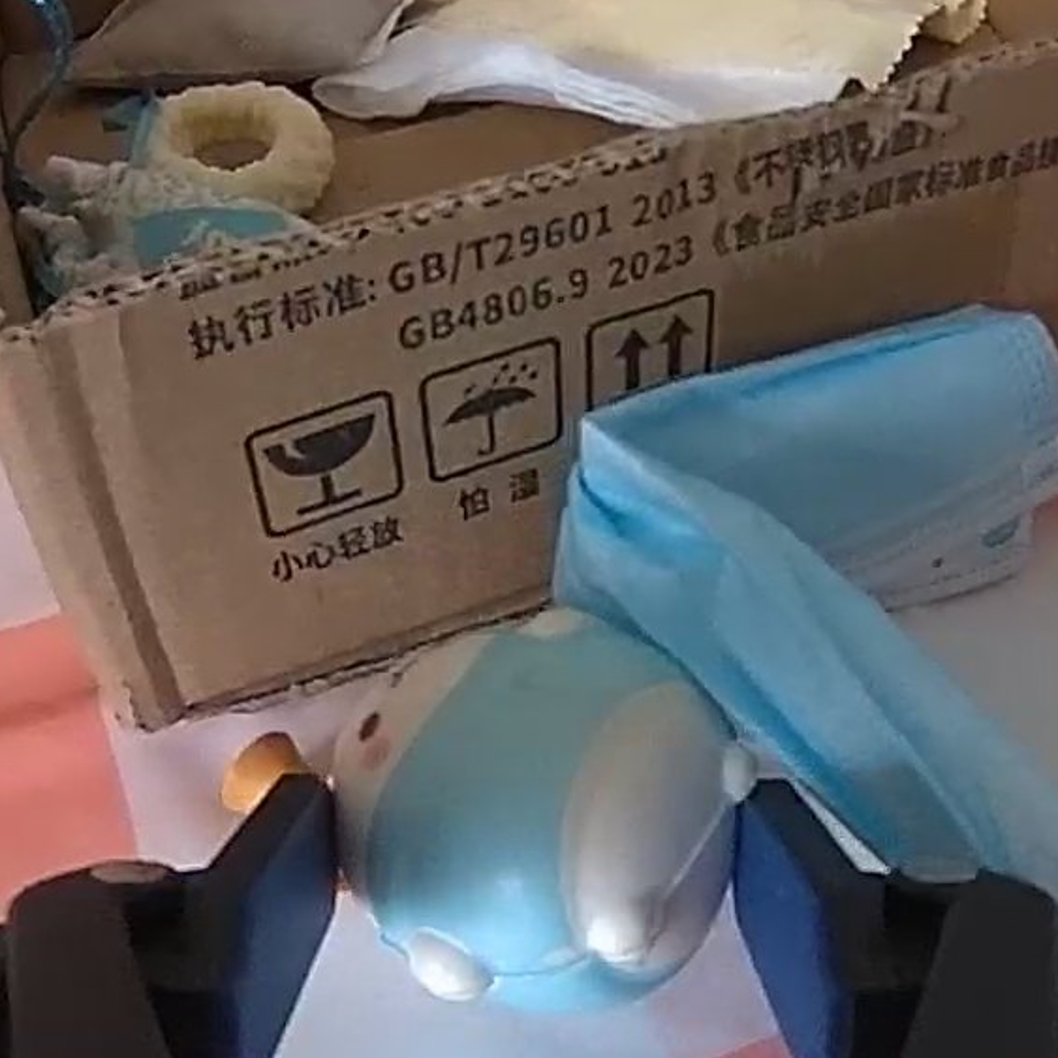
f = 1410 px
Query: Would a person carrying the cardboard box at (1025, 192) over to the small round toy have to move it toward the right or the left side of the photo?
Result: Left.
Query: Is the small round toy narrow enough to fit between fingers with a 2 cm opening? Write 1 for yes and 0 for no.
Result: 0
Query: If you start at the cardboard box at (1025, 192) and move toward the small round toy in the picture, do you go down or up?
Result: Down.
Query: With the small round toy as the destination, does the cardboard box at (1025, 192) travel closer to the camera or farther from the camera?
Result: Closer.
